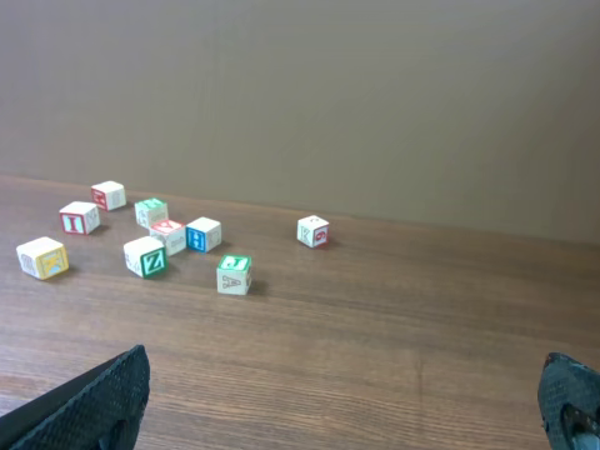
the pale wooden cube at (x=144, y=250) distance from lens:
0.43m
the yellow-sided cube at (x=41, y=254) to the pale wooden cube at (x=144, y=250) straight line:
0.09m
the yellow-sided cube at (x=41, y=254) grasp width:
0.05m
